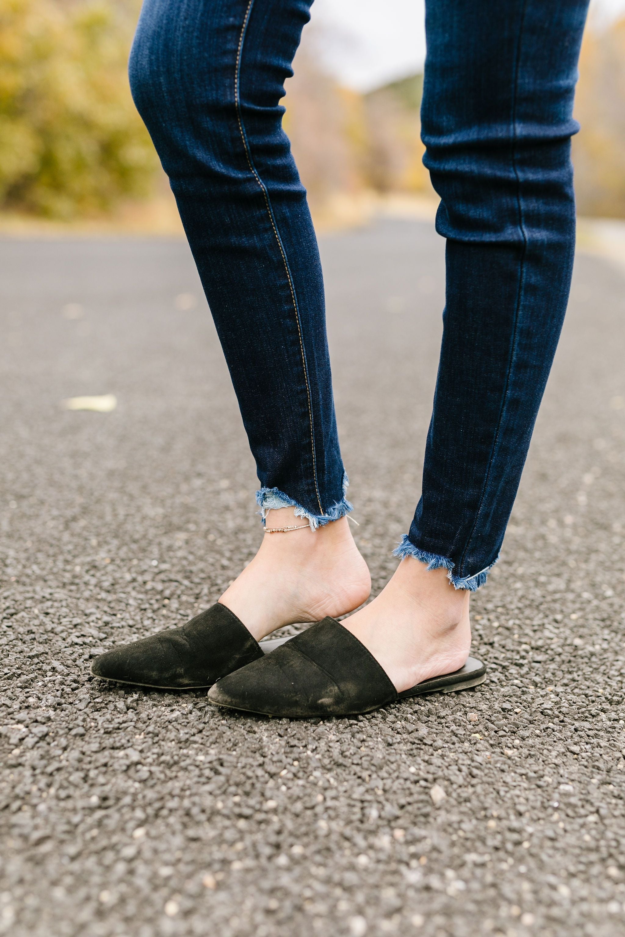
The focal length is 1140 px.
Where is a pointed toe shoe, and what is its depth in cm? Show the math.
Pixel: (324, 678)
Endpoints: (210, 690), (485, 671)
Size in pixels = √((485 - 210)² + (690 - 671)²) = 276 px
Real size ≈ 24.5 cm
Depth = focal length · real size / size in pixels = 1140 · 24.5 / 276 = 101.2 cm
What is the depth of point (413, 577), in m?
1.03
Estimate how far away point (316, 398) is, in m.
1.06
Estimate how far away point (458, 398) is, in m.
0.96
